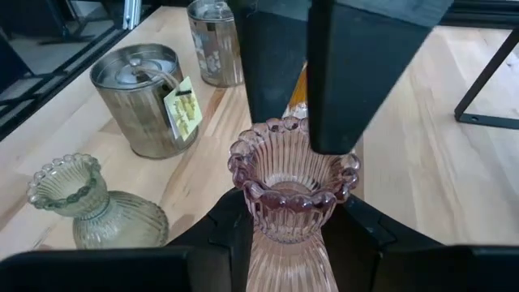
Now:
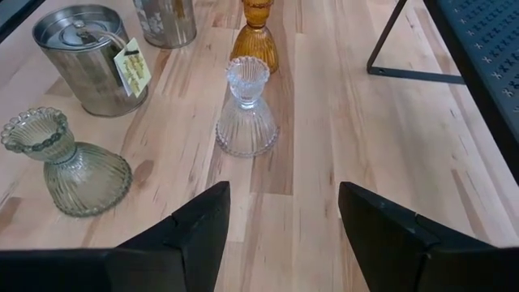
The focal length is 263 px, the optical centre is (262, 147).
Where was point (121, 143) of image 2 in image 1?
[162, 190]
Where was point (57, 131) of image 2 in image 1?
[86, 184]
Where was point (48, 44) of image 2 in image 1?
[103, 83]
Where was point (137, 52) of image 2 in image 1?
[190, 92]
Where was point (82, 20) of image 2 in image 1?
[139, 59]
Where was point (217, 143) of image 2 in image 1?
hidden
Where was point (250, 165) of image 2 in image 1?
hidden
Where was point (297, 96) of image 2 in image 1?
[366, 145]
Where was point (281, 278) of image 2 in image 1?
out of view
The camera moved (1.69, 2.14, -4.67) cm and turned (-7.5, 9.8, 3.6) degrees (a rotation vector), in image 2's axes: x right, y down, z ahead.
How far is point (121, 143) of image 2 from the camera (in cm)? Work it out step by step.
In image 1: (162, 190)
Lens distortion: small
Without the rotation = (162, 190) rotated by (7.5, -9.8, -3.6) degrees = (110, 165)
Shift in y = 165 − 143 = 22 px
Pixels from centre = 165 − 147 = 18 px
Depth = (focal length × move down − pixels from centre × move ahead) ÷ shift = (263 × 2.14 − 18 × (-4.67)) ÷ 22 = (562.82 − (-84.06)) ÷ 22 = 646.88 ÷ 22 = 29.4 cm
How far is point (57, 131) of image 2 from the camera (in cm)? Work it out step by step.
In image 1: (86, 184)
Lens distortion: small
Without the rotation = (86, 184) rotated by (7.5, -9.8, -3.6) degrees = (17, 166)
Shift in x = 17 − 57 = -40 px
Pixels from centre = 17 − 262 = -245 px
Depth = (focal length × move right − pixels from centre × move ahead) ÷ shift = (263 × 1.69 − (-245) × (-4.67)) ÷ (-40) = (444.47 − 1144.15) ÷ (-40) = -699.68 ÷ (-40) = 17.5 cm
